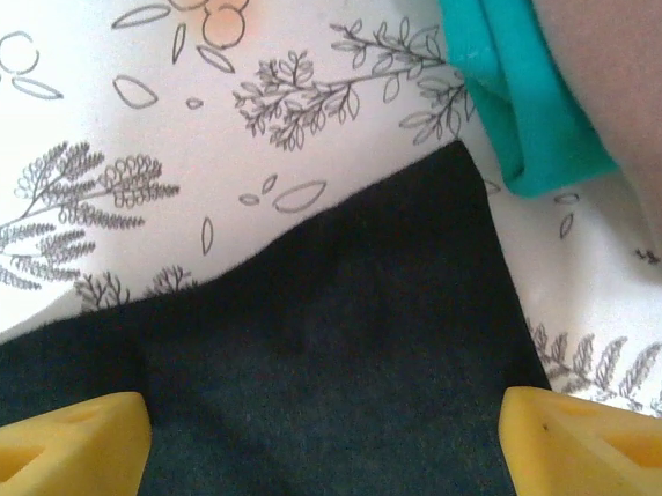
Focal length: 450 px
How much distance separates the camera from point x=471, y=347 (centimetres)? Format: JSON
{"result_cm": 9.6}
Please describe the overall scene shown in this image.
A black cloth lies on a white surface printed with line drawings of leaves and branches. Teal fabric and a dusky pinkish-brown item are partly visible in the upper right. Two yellow gripper fingers appear at the lower left and lower right edges of the view.
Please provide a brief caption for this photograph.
Assorted fabrics on a botanical-print surface
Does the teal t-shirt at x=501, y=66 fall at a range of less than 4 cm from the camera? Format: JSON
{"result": false}
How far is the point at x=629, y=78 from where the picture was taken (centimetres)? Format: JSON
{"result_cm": 5.8}
